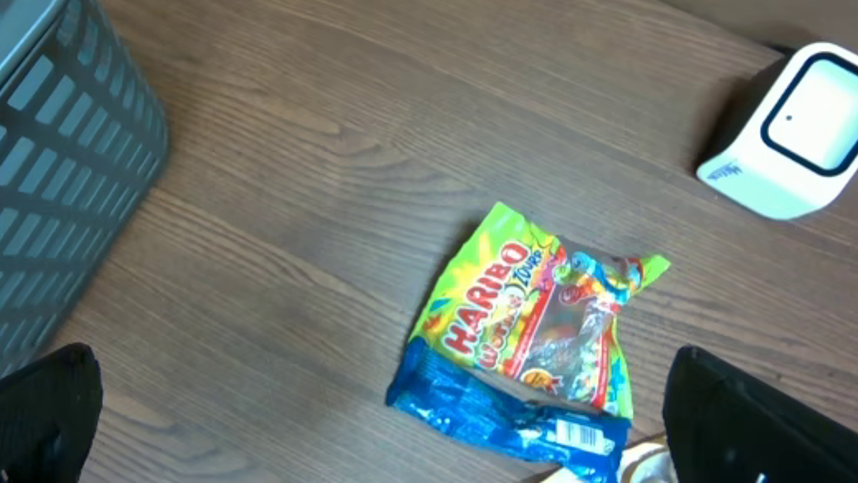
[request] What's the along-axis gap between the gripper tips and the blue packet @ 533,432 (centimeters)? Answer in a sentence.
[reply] Looking down the gripper's axis, the fingertips are behind the blue packet @ 533,432 by 20.9 cm.
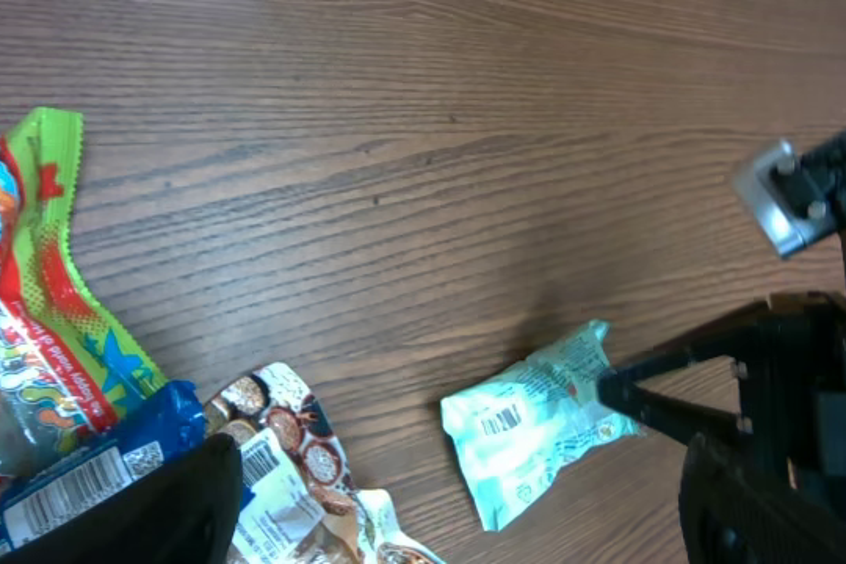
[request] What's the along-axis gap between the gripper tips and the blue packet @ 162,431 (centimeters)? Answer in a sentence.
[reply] Looking down the gripper's axis, the fingertips are behind the blue packet @ 162,431 by 7.9 cm.
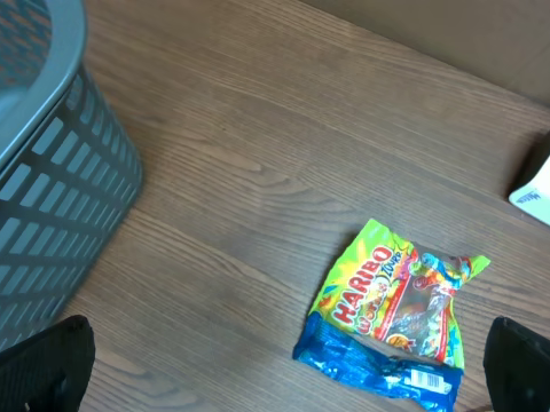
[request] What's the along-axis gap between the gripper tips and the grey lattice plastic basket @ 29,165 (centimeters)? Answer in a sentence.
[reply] Looking down the gripper's axis, the fingertips are behind the grey lattice plastic basket @ 29,165 by 15.2 cm.
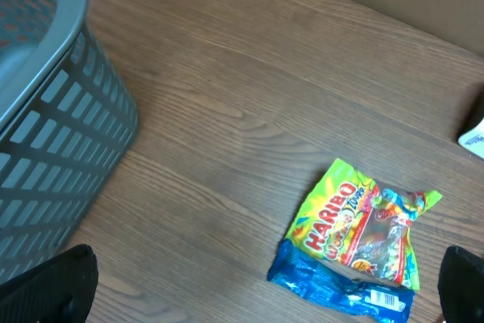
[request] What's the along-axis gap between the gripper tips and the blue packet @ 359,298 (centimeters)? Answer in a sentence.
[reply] Looking down the gripper's axis, the fingertips are behind the blue packet @ 359,298 by 20.7 cm.
